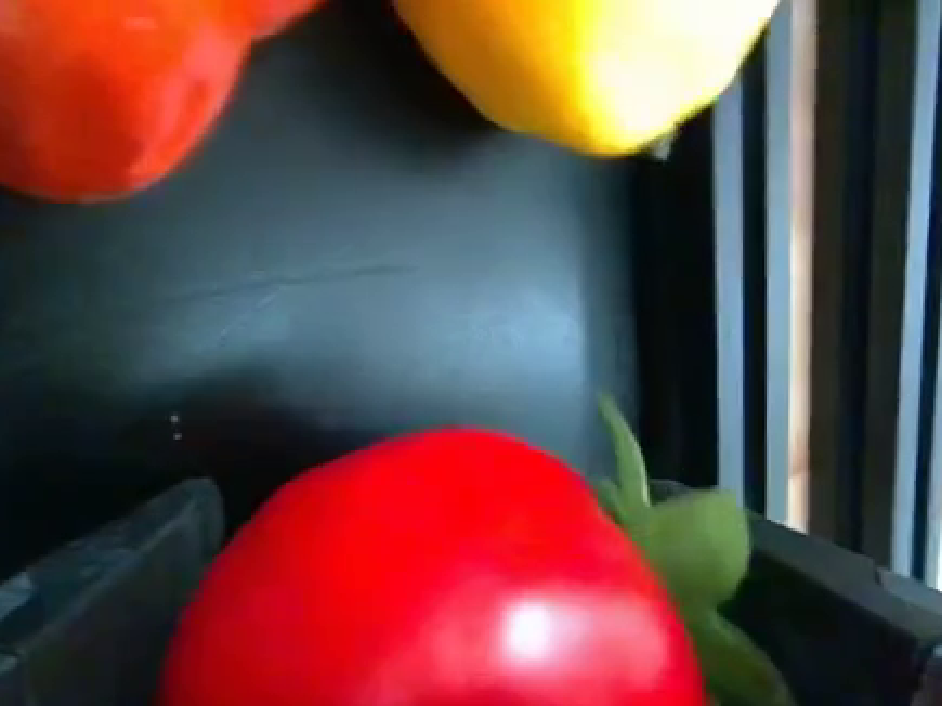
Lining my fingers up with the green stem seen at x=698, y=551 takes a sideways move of 0.03 m right.
